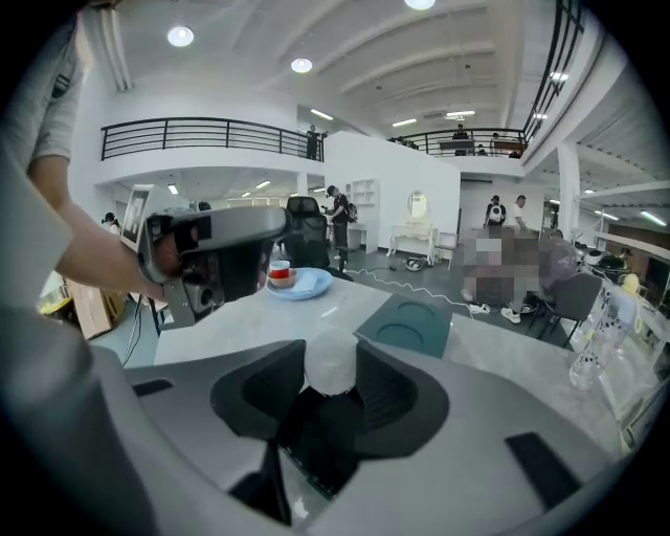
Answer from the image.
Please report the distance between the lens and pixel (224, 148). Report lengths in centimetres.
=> Around 293.7 centimetres.
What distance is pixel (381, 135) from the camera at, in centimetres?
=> 676.5 centimetres from the camera.
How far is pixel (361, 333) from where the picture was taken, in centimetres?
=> Its depth is about 26.2 centimetres.
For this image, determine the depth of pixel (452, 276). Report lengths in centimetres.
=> Approximately 240.1 centimetres.
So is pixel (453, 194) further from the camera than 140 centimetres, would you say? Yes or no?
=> Yes.
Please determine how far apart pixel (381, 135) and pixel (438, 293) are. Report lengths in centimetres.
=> 875.3 centimetres
